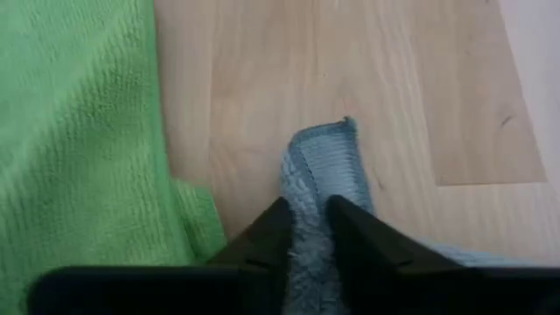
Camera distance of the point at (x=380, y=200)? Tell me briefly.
The point at (x=380, y=200) is at a depth of 109 millimetres.
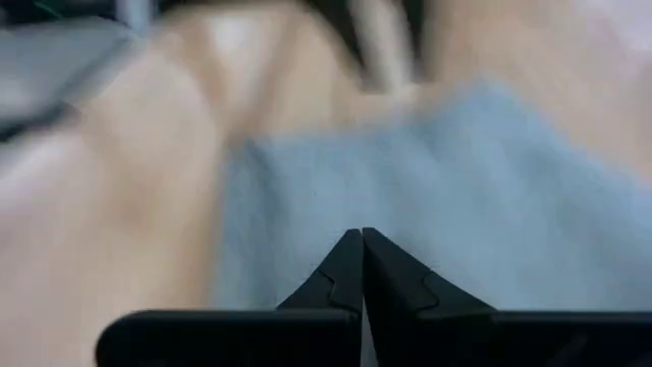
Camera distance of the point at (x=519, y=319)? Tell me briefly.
The point at (x=519, y=319) is at a depth of 34 millimetres.
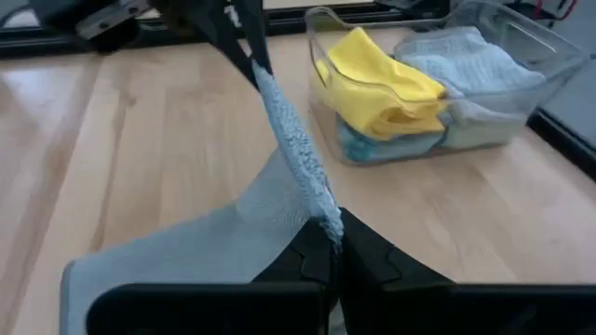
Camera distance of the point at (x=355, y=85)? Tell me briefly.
The point at (x=355, y=85) is at a depth of 292 millimetres.
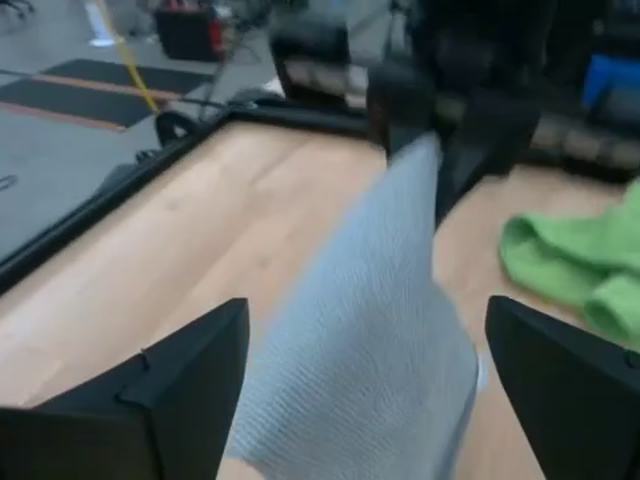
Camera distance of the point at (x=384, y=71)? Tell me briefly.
The point at (x=384, y=71) is at a depth of 190 millimetres.
